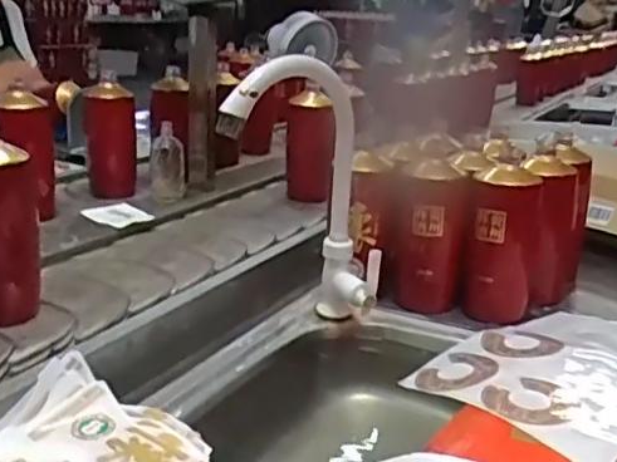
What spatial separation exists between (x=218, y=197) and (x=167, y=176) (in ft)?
0.326

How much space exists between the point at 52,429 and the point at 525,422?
39.0 cm

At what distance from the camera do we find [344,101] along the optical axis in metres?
0.710

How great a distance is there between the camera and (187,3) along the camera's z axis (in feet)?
3.419

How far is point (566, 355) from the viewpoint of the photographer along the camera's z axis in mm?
721

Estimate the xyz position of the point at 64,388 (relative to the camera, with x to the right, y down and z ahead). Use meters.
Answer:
(-0.208, 0.135, 0.611)

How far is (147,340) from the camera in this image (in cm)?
69.4

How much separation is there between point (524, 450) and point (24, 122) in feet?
2.495

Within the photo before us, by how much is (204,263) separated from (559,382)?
1.446 feet

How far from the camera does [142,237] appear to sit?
3.116 ft

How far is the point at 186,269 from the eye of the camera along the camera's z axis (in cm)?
87.3

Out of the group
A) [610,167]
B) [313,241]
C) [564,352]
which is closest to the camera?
[564,352]

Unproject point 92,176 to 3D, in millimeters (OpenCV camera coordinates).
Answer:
(-347, -88, 1150)

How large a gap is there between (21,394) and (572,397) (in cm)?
47.2

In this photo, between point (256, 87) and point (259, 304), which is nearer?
point (256, 87)

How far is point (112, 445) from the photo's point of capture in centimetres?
56.5

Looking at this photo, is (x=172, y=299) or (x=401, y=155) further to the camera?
(x=401, y=155)

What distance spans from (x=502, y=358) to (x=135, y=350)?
0.366 metres

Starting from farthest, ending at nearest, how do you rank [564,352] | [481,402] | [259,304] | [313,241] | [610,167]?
[610,167] → [313,241] → [259,304] → [564,352] → [481,402]

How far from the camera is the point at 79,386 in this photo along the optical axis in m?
0.620

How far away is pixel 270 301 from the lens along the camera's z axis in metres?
0.870

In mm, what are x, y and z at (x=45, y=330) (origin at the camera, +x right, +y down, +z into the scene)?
(-258, 98, 703)

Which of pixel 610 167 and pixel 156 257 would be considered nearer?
pixel 156 257
